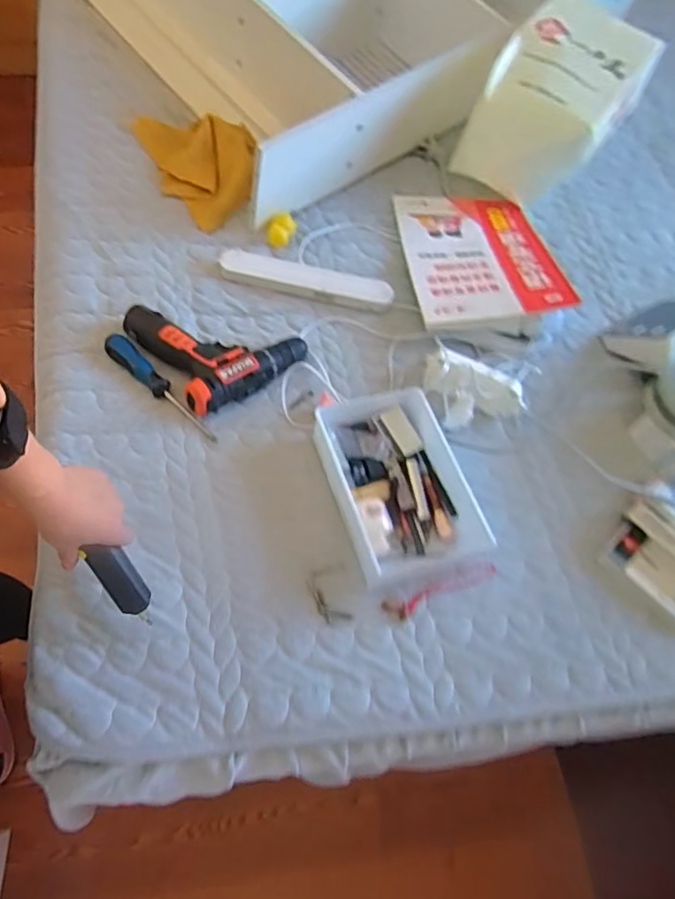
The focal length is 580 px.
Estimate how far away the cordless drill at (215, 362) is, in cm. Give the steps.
Opposite edges: (122, 321), (307, 358)
True size across the view ≈ 25.6 cm
Apparent size = √((307 − 122)² + (358 − 321)²) = 189 px
Distance = focal length × true size ÷ apparent size = 580 × 25.6 ÷ 189 = 78.6 cm
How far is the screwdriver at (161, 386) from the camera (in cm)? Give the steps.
Opposite edges: (108, 335), (213, 441)
True size across the view ≈ 19.5 cm
Apparent size = √((213 − 108)² + (441 − 335)²) = 149 px
Distance = focal length × true size ÷ apparent size = 580 × 19.5 ÷ 149 = 75.9 cm
